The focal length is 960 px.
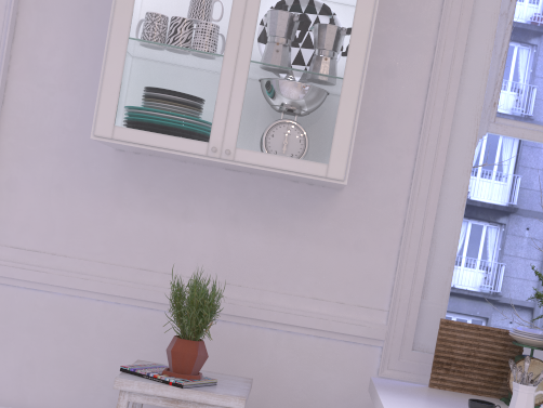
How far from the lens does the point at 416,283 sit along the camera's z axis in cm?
347

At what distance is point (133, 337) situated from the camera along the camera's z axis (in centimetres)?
350

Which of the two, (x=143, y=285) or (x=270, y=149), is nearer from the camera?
(x=270, y=149)

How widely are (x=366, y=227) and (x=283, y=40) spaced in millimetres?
770

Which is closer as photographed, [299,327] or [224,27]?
[224,27]

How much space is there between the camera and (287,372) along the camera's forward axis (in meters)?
3.48

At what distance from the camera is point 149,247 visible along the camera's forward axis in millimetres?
3509

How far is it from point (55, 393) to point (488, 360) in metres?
1.55

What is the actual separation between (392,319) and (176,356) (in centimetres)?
88

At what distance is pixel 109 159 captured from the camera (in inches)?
139

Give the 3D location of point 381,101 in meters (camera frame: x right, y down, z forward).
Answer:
(0.40, -0.37, 3.49)

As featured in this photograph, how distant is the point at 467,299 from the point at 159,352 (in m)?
3.75

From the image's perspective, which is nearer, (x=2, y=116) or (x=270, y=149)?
(x=270, y=149)

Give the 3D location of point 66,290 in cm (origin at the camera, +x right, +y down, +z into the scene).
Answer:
(-73, 31, 350)

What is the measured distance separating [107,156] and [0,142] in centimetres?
37

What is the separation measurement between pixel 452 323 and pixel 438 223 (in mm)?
486

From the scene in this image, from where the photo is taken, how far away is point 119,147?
338 centimetres

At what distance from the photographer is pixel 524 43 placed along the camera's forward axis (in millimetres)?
3628

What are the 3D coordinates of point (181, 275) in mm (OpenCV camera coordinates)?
(-323, 258, 3503)

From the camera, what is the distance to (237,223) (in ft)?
11.5

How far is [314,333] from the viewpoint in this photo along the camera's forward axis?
3.47 metres
